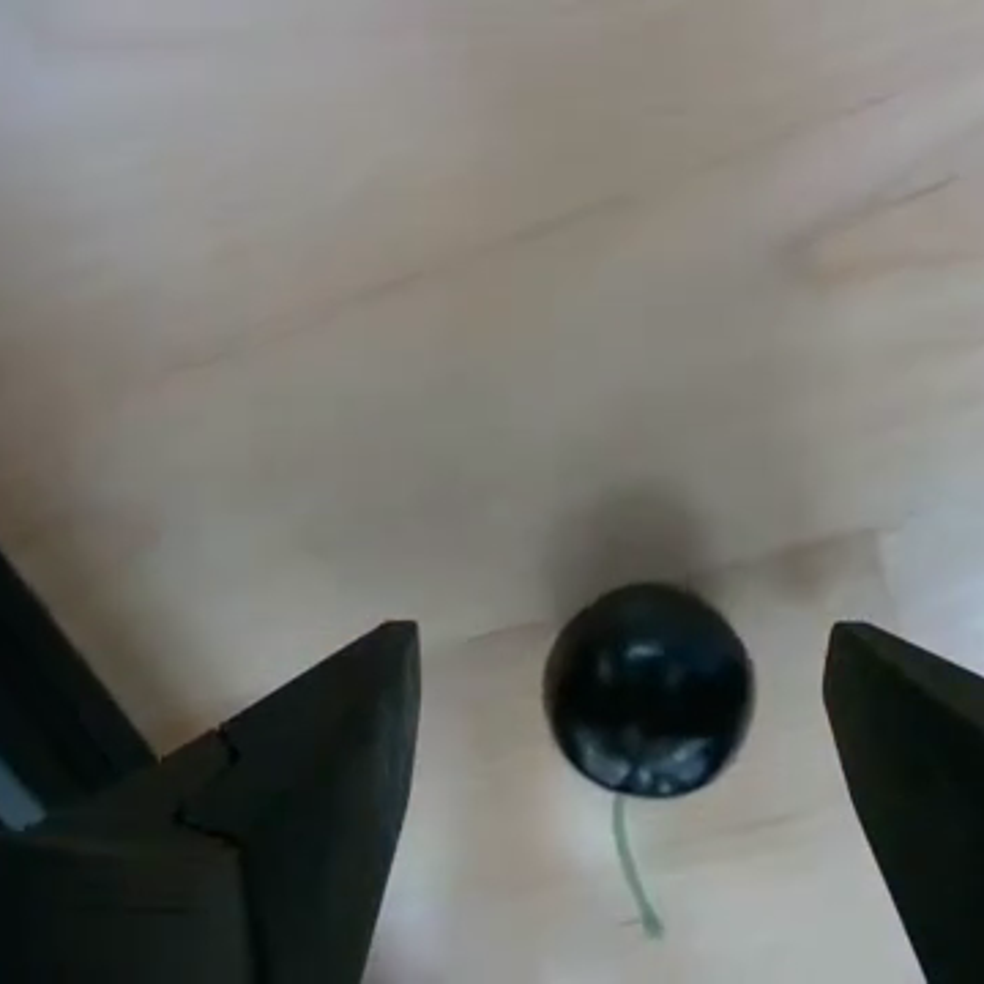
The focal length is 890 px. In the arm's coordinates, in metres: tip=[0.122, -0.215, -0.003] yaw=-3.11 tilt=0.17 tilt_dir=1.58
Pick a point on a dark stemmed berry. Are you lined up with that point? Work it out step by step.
Dark stemmed berry: at (649, 692)
Going straight down, the gripper lands at: (601, 655)
Gap right in the picture ≈ 0.005 m
Gap up in the picture ≈ -0.003 m
Picture right, in the arm's axes = (cos(yaw), sin(yaw)) = (cos(-3.11), sin(-3.11)) = (-1.000, -0.032)
Picture up, in the arm's axes = (-sin(yaw), cos(yaw)) = (0.032, -1.000)
Move = gap right · picture right + gap up · picture up = 0.005 · (-1.000, -0.032) + (-0.003) · (0.032, -1.000) = (-0.005, 0.003) m
Goal = tip + move = (0.122, -0.215) + (-0.005, 0.003) = (0.117, -0.212) m
Distance to move = √((-0.005)² + 0.003²) = 0.006 m
Lined up (within 0.02 m)? 0.006 < 0.02, so yes
